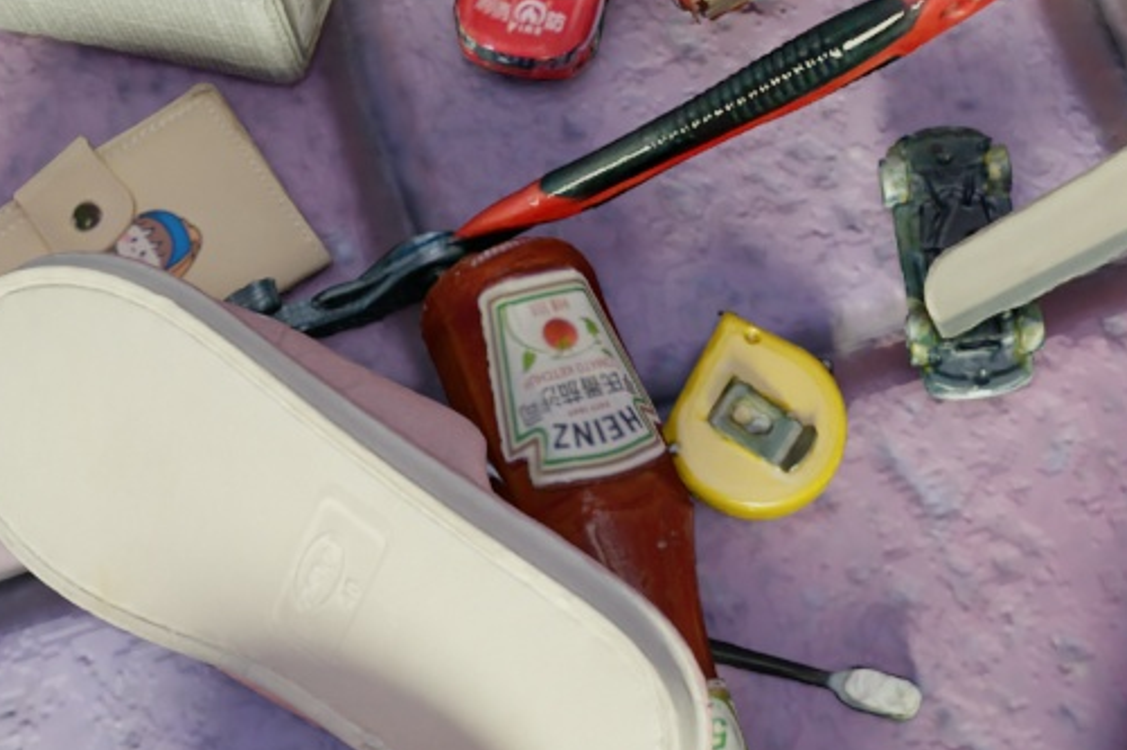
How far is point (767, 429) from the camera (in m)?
0.638
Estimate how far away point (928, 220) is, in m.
0.647
